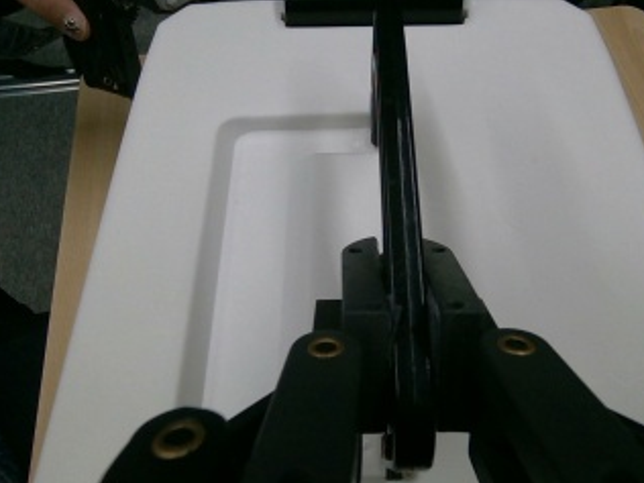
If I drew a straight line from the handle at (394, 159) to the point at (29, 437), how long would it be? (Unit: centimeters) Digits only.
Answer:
43.7
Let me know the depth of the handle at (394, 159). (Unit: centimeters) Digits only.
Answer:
10.3
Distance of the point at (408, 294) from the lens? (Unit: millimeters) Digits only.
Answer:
85
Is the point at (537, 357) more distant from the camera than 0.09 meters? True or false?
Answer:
False
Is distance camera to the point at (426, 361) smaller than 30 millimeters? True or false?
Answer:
False
